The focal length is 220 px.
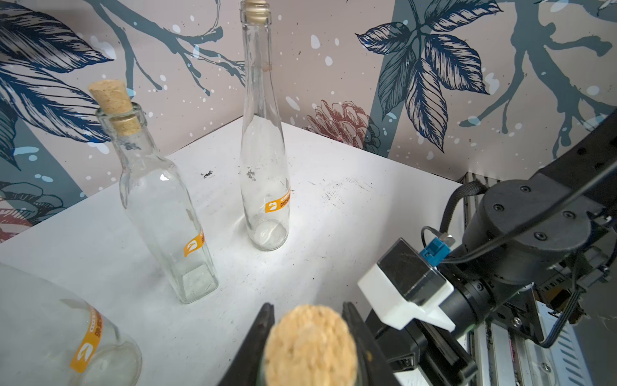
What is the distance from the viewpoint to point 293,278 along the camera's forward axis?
0.35 m

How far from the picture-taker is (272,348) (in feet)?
0.23

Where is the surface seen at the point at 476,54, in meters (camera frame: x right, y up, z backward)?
(0.366, 0.271, -0.466)

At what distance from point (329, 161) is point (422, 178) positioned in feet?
0.82

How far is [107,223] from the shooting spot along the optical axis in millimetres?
404

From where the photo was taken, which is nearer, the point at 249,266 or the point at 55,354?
the point at 55,354

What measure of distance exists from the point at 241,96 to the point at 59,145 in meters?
0.49

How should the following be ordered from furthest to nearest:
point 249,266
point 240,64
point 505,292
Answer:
point 240,64, point 249,266, point 505,292

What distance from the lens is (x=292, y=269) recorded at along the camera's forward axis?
366 millimetres

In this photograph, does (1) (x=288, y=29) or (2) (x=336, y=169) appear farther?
(1) (x=288, y=29)

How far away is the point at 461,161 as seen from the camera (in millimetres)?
608

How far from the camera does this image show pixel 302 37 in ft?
2.07

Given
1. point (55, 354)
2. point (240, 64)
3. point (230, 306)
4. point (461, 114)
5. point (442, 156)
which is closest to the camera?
point (55, 354)

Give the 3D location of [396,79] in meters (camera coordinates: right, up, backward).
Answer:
(0.234, 0.268, -0.568)

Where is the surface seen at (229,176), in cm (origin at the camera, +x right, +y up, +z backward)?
(-18.9, 2.8, -52.8)

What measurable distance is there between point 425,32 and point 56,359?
0.71 metres

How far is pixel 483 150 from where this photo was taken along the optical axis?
22.28 inches

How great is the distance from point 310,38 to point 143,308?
0.69 meters

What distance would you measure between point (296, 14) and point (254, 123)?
521mm

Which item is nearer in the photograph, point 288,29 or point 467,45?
point 467,45

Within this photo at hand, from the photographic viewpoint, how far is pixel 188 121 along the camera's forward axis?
0.63 m

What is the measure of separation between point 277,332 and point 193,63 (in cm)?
69.8

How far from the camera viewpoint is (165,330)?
288 mm
